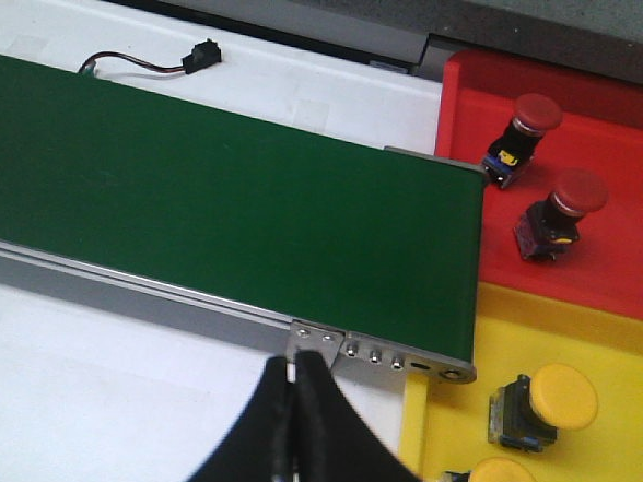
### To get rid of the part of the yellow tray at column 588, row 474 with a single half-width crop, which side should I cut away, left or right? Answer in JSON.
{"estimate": "right"}

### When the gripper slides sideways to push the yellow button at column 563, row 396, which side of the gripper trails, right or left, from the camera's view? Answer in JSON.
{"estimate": "left"}

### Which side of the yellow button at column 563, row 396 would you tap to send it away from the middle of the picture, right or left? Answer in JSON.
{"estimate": "left"}

